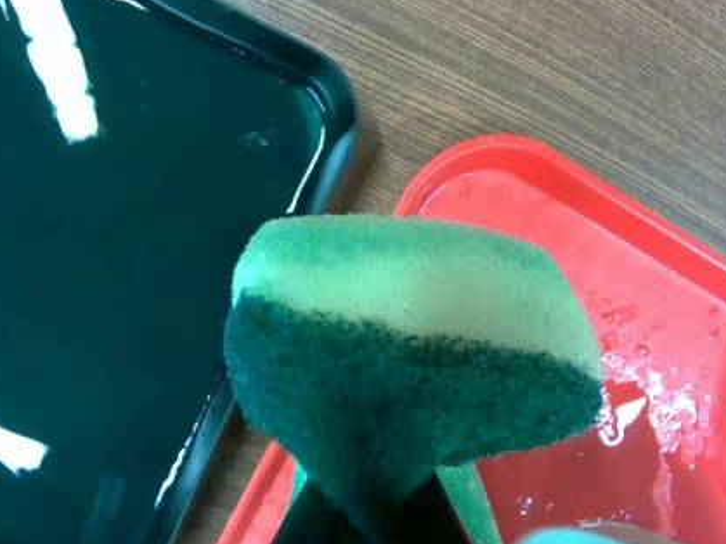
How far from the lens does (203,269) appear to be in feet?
0.79

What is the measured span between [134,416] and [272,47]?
165mm

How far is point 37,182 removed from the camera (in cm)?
22.4

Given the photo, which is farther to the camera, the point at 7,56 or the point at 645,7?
the point at 645,7

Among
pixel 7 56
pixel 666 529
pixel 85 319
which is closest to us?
pixel 7 56

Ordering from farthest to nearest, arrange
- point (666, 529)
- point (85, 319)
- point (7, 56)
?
1. point (666, 529)
2. point (85, 319)
3. point (7, 56)

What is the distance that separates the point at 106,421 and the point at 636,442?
261 mm

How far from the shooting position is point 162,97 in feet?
0.73

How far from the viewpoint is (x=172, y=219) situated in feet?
0.77

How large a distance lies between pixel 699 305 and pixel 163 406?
264mm

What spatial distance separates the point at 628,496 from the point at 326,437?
0.29 m

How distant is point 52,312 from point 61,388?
33mm

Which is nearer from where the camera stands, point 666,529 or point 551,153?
point 551,153

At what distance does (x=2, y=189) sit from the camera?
222 millimetres

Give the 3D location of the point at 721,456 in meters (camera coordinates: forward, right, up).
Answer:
(0.302, 0.198, -0.102)

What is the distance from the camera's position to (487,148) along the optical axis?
0.23 meters

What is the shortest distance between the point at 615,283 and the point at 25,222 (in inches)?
10.35

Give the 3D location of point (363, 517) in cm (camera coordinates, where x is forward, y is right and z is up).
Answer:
(7.3, 0.0, -3.2)

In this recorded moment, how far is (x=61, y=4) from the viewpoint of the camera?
8.34 inches

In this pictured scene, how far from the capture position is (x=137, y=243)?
0.23 m

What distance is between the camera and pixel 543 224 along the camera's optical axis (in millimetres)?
259

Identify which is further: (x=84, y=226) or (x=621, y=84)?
(x=621, y=84)

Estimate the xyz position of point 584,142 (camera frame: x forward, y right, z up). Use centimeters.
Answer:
(25.8, 10.3, 6.0)
